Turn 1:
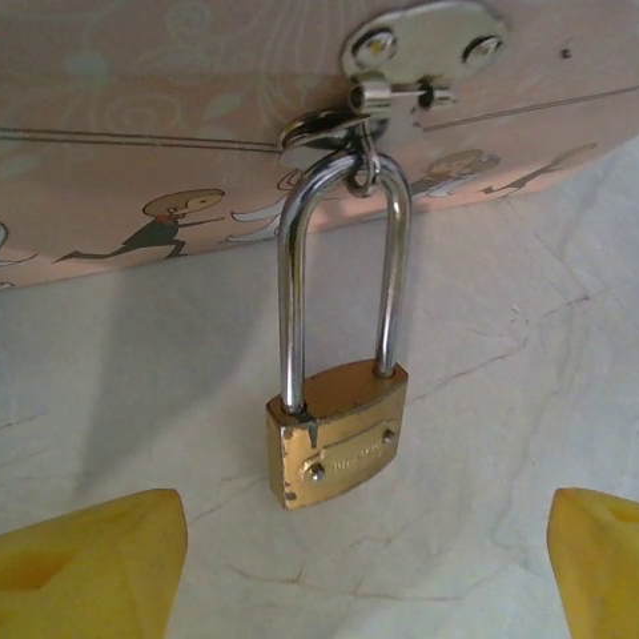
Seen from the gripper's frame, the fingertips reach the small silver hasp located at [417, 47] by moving 0.5 cm to the right, 7.4 cm up and 0.2 cm back.
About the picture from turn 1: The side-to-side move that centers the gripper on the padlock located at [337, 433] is 0.6 cm to the left.
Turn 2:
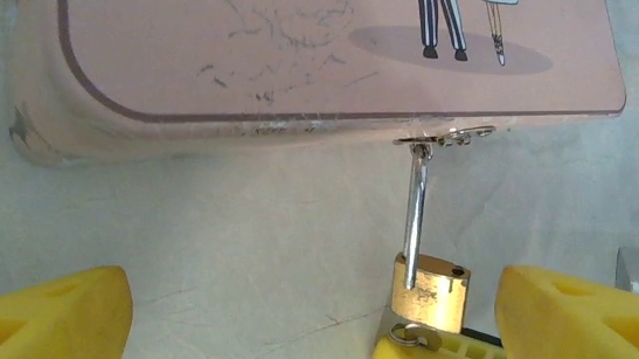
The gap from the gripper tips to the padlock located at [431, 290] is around 10.6 cm.
